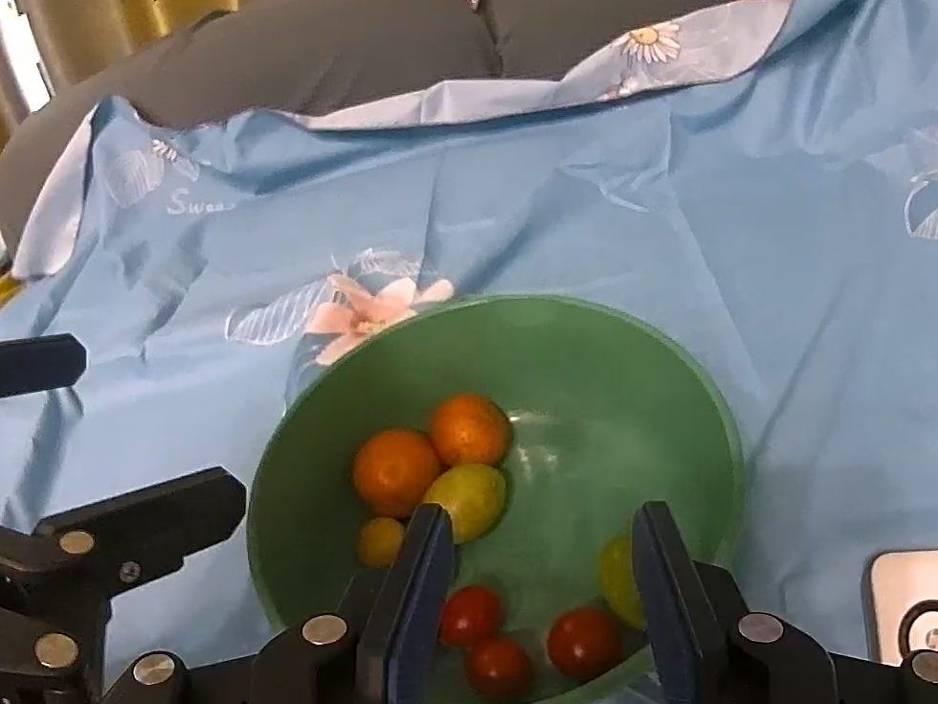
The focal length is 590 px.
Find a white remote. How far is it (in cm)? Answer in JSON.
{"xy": [920, 593], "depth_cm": 22.0}
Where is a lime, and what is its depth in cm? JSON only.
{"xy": [473, 493], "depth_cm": 26.9}
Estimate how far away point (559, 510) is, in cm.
28.7
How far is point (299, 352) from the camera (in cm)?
35.9
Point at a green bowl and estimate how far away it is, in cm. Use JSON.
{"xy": [622, 424], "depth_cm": 29.4}
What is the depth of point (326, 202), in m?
0.549
